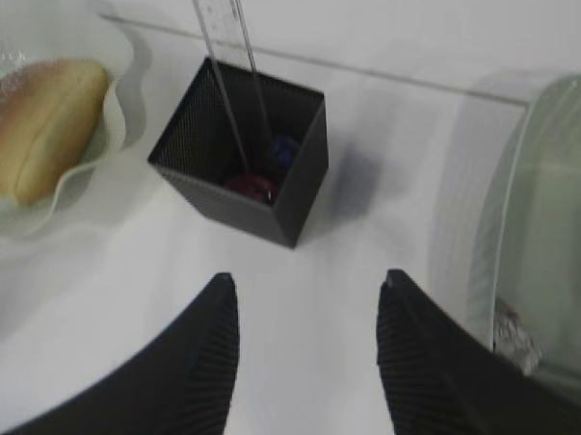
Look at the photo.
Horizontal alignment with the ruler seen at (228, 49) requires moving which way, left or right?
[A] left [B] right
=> A
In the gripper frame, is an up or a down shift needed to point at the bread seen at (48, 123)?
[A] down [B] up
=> A
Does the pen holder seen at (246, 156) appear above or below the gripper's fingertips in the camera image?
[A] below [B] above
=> B
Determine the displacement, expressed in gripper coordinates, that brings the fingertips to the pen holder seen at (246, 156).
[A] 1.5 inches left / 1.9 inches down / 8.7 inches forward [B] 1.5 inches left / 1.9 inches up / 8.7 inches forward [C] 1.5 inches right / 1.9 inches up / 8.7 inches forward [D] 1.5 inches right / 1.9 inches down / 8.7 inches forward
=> A
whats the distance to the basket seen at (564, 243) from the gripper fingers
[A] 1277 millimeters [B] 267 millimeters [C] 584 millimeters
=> B
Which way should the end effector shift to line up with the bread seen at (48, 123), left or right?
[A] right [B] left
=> B
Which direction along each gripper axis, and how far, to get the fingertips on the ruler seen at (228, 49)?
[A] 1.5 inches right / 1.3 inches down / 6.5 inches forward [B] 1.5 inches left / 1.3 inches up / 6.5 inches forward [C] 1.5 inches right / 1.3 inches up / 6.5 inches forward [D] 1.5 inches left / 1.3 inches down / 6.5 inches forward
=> B
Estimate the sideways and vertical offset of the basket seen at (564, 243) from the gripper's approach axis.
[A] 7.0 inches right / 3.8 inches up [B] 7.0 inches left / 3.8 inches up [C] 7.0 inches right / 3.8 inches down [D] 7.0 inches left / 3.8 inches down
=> C
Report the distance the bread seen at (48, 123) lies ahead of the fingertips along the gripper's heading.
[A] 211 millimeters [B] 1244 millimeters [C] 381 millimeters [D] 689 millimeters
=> A
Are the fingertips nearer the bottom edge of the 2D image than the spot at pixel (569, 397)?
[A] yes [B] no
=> B
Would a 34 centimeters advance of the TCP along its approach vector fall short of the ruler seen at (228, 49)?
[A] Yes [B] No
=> B
